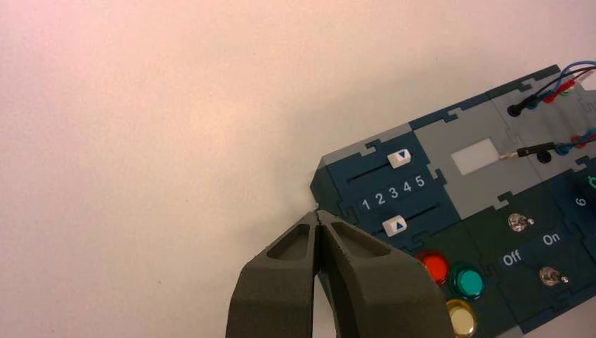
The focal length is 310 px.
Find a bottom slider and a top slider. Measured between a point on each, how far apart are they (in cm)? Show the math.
Bottom slider: at (395, 224), depth ≈ 27.0 cm
Top slider: at (399, 158), depth ≈ 28.8 cm
Difference across the image ≈ 6.0 cm
Depth difference = 28.8 − 27.0 = 1.8 cm
Distance = √(difference across the image² + depth difference²) = √(6.0² + 1.8²) = 6.3 cm
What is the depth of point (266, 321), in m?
0.069
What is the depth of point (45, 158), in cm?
36.7
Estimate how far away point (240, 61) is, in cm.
41.8
